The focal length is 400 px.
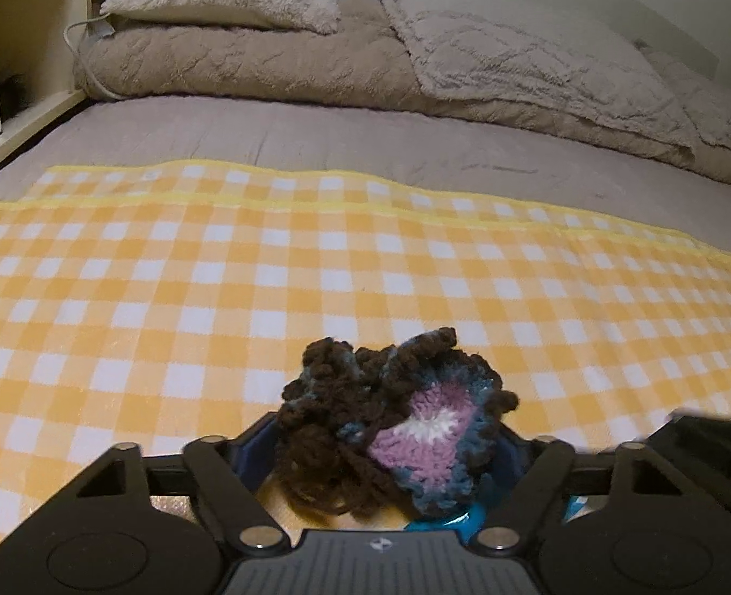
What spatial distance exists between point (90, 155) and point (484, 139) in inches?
19.20

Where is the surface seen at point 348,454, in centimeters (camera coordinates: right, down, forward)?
(-0.5, 4.8, 11.7)

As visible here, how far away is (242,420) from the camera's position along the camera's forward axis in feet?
0.532

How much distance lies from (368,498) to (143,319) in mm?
150

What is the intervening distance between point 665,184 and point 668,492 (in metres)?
0.717

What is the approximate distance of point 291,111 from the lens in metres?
0.482

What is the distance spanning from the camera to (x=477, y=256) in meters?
0.288

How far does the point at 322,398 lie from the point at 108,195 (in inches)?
10.54

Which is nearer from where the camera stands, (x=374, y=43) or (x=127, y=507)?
(x=127, y=507)

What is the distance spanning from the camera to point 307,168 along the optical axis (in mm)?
352

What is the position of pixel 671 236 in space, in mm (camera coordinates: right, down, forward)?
(367, -81, 378)

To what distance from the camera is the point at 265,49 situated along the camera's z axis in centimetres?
48.1

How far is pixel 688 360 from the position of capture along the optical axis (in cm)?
23.3

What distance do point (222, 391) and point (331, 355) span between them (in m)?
0.068

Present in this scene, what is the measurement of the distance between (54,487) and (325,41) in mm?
609

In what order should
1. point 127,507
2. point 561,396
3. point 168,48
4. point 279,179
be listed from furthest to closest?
point 168,48 > point 279,179 > point 561,396 > point 127,507

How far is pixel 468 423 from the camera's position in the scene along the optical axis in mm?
123

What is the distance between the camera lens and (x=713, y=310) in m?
0.286

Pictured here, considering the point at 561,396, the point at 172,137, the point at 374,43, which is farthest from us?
the point at 374,43

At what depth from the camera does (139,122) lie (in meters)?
0.403

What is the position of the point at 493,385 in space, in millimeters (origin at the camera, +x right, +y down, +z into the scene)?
(43, 30, 129)

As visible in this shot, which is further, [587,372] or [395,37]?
[395,37]

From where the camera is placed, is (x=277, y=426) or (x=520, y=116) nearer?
(x=277, y=426)
